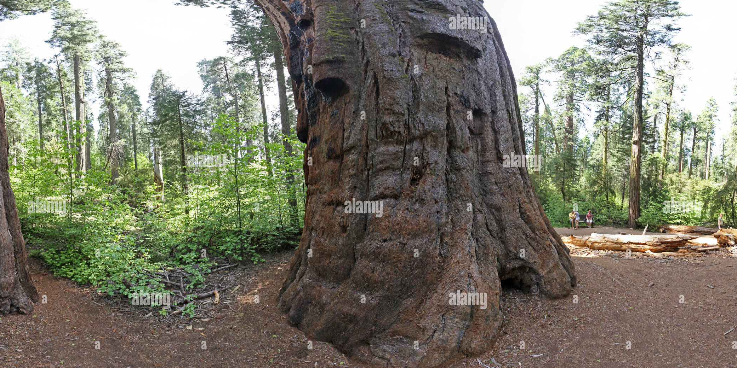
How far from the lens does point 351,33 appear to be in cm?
571

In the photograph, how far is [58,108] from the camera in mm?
9062

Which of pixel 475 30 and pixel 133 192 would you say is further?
pixel 133 192

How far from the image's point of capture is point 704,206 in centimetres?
1522

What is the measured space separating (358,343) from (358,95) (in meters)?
3.01

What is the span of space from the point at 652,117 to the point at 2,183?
15657 mm

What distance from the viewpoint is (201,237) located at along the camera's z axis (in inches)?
339

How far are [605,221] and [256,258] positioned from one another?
15159mm

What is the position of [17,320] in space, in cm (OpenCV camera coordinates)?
(-413, 161, 519)

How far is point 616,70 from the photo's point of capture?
853 centimetres

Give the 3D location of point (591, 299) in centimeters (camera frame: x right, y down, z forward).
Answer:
(287, 150, 579)

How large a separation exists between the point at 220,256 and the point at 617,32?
7019mm

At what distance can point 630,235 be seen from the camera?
1163 cm

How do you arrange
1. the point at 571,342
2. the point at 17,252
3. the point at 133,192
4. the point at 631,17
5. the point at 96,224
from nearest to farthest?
the point at 631,17, the point at 571,342, the point at 17,252, the point at 96,224, the point at 133,192

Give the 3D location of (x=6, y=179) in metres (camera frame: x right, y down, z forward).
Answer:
(-4.97, -0.06, 6.14)

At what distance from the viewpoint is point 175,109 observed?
441 inches

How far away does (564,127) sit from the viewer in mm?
10682

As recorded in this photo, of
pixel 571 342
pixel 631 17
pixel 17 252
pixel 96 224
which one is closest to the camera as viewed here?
pixel 631 17

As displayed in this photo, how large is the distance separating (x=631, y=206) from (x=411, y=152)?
48.8 feet

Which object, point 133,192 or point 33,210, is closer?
point 33,210

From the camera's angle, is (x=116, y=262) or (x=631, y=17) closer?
(x=631, y=17)

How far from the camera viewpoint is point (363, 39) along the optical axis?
5.68 m

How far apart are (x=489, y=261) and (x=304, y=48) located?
403 centimetres
